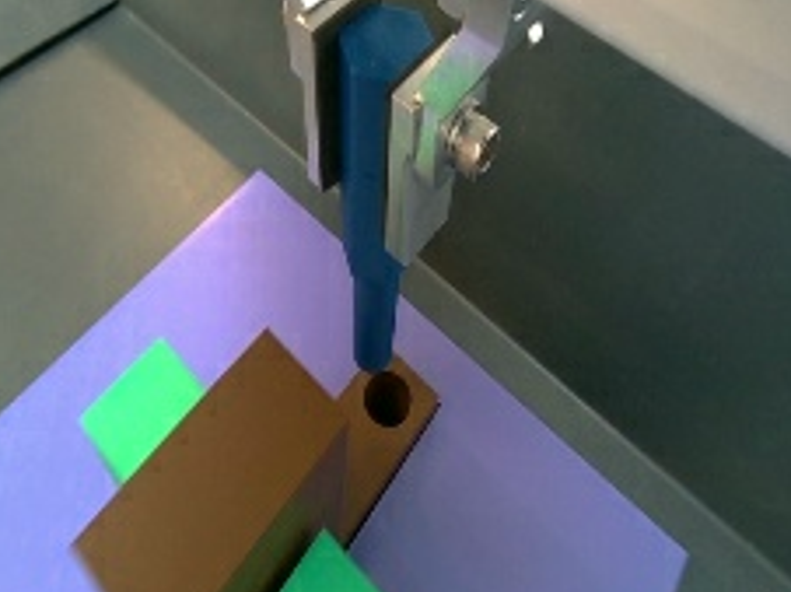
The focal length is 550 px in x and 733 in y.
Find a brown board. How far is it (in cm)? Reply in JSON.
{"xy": [243, 506], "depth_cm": 12.5}
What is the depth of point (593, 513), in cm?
21.0
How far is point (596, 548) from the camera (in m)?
0.20
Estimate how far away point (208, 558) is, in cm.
11.9
